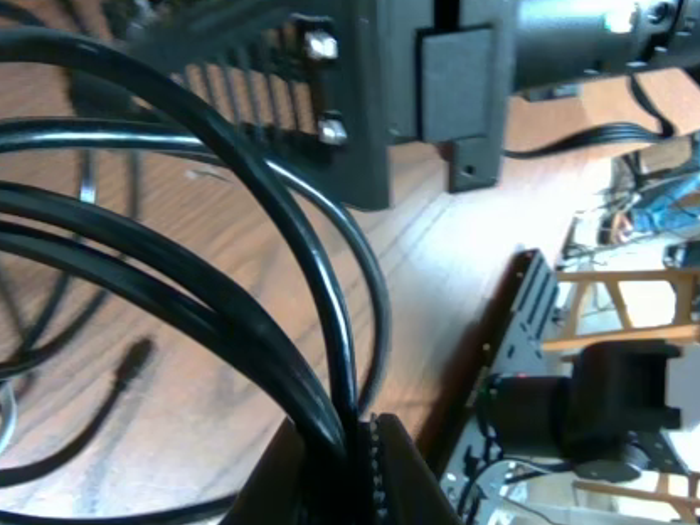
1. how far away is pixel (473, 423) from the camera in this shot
0.435 m.
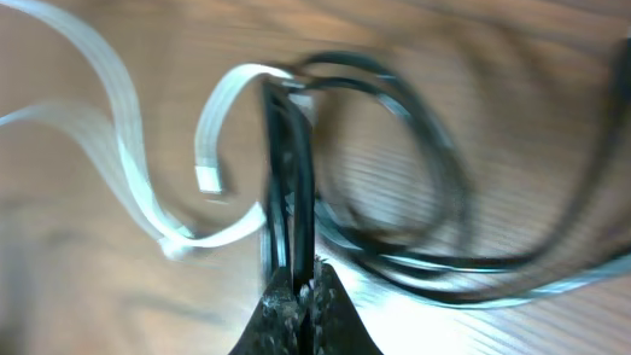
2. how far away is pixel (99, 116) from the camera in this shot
0.310 m.
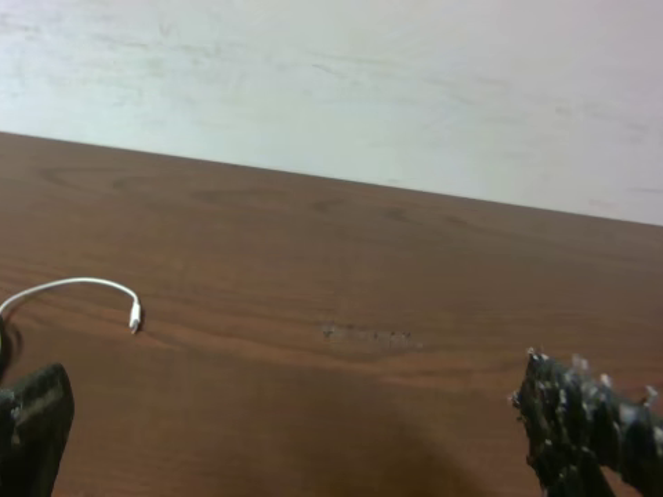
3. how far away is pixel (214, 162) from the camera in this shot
0.602 m.
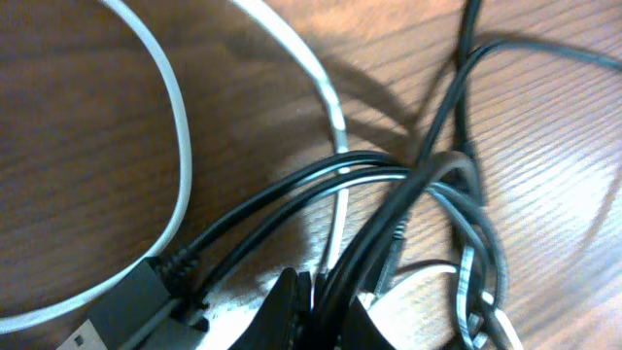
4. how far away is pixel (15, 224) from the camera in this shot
0.078 m.
